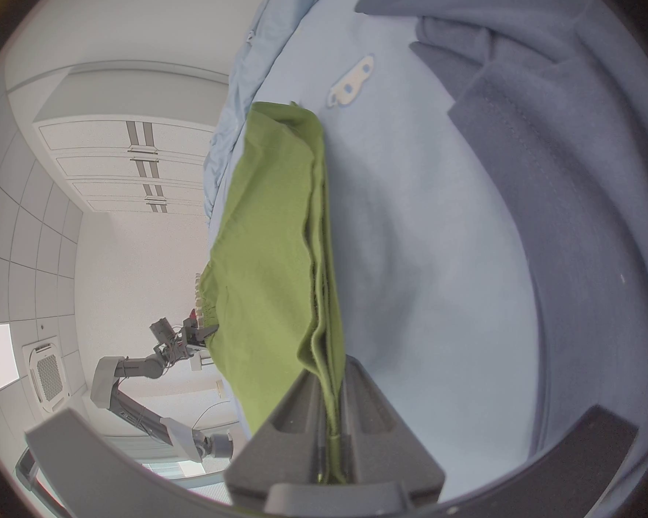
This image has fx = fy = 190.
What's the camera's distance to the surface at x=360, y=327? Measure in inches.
The camera is 3.9 in from the surface at x=360, y=327.

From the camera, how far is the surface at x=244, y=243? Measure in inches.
The camera is 8.1 in from the surface at x=244, y=243.

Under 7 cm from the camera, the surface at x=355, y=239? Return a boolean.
False

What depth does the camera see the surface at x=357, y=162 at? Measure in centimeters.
The camera is 10.2 cm from the surface at x=357, y=162.

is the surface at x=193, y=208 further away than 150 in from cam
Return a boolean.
False

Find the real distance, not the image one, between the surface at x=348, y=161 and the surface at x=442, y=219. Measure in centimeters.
approx 6.8 cm

